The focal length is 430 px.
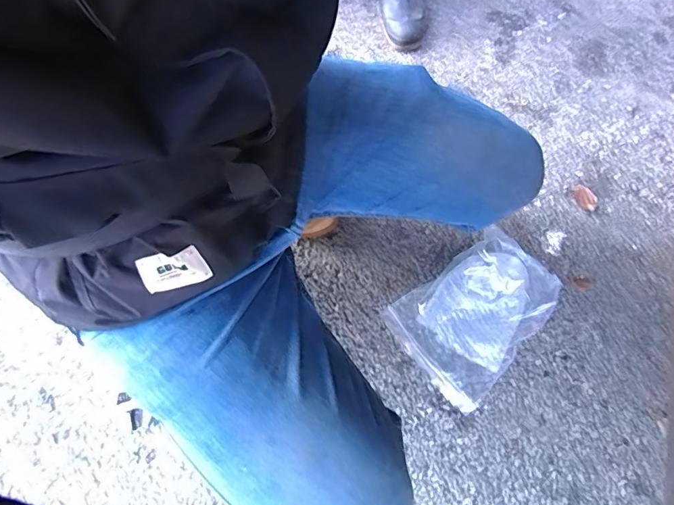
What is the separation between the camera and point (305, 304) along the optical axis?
0.452 metres

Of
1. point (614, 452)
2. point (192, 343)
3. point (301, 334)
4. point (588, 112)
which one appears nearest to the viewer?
point (192, 343)

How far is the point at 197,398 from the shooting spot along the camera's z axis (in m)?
0.372

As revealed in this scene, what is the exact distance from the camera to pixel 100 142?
19.0 cm

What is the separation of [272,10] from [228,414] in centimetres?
31.0

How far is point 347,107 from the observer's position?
0.457 metres

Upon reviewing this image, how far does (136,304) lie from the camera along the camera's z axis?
353mm

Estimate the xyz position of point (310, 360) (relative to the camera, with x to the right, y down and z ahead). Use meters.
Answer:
(-0.024, 0.102, 0.410)

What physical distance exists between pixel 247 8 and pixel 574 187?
0.677 meters

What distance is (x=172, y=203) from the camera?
0.316 metres

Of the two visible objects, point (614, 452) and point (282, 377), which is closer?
point (282, 377)

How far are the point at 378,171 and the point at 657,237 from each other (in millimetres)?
549

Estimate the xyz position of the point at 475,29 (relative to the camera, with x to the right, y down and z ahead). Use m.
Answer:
(0.294, -0.473, 0.873)

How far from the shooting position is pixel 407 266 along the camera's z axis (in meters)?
0.715

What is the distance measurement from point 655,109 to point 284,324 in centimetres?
82.9

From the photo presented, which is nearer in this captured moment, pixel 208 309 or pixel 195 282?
pixel 195 282

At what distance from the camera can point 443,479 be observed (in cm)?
60.7

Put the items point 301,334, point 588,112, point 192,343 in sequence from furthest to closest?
point 588,112 > point 301,334 > point 192,343

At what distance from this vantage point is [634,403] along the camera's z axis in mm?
620

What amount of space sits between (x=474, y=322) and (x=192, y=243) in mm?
481

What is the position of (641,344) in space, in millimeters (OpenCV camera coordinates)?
(477, 144, 644)

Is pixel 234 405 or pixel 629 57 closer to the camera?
pixel 234 405

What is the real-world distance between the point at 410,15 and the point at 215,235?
0.704 metres
